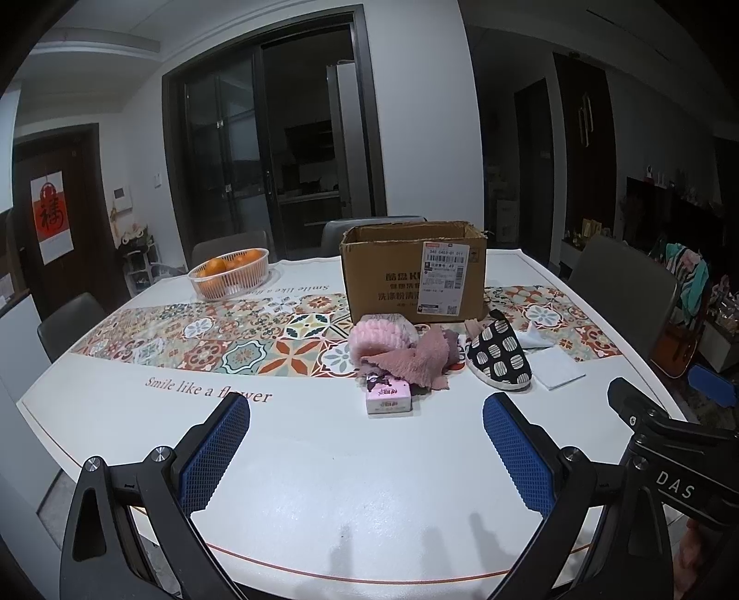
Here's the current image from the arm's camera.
What's the camera's distance to point column 463, row 131? Reply in plain English.
Answer: Depth: 1.32 meters.
Please report the distance between the lens and point column 584, row 213. Reply in plain English.
Answer: I'd estimate 2.02 meters.
Which object lies further away from the lens, point column 519, row 148 or point column 378, row 387? Reply in plain English.
Answer: I'd go with point column 519, row 148.
Could you work out the distance between point column 364, row 421 and point column 491, row 112? Reply in plain English.
Answer: My estimate is 4.26 meters.
